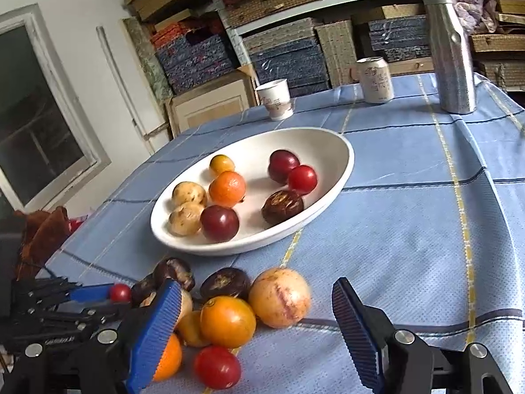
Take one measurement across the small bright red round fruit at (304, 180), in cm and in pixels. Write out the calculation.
True size: about 3.1 cm
Edges: (290, 172), (315, 186)
Size in pixels = sqrt((315 - 290)^2 + (186 - 172)^2) = 29 px
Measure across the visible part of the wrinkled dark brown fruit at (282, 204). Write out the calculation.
True size: about 4.1 cm
Edges: (262, 215), (300, 196)
Size in pixels = sqrt((300 - 262)^2 + (215 - 196)^2) = 42 px
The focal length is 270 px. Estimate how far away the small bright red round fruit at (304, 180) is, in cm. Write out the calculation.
Depth = focal length * true size / size in pixels = 270 * 3.1 / 29 = 28.9 cm
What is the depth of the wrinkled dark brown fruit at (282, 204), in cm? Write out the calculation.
Depth = focal length * true size / size in pixels = 270 * 4.1 / 42 = 26.4 cm
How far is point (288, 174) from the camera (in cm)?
31.4
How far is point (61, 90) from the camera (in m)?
1.148
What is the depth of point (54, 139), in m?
1.182
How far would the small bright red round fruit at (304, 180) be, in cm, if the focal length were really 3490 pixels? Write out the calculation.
Depth = focal length * true size / size in pixels = 3490 * 3.1 / 29 = 373.1 cm
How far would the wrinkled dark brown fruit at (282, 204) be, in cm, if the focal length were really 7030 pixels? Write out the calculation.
Depth = focal length * true size / size in pixels = 7030 * 4.1 / 42 = 686.3 cm
